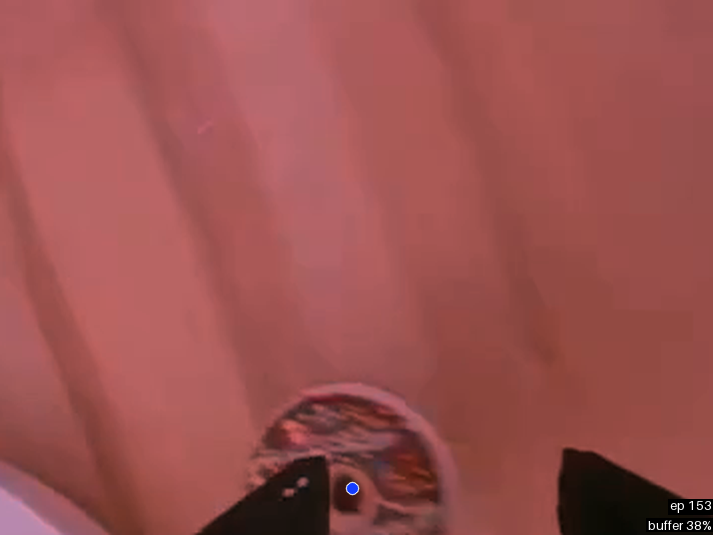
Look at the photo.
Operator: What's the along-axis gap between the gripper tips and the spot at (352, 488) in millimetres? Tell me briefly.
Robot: Along the tool axis, the spot at (352, 488) sits beyond the tool tip by 28 mm.
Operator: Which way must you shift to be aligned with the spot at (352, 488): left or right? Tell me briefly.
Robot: With respect to the fingers, the spot at (352, 488) is located on the left.
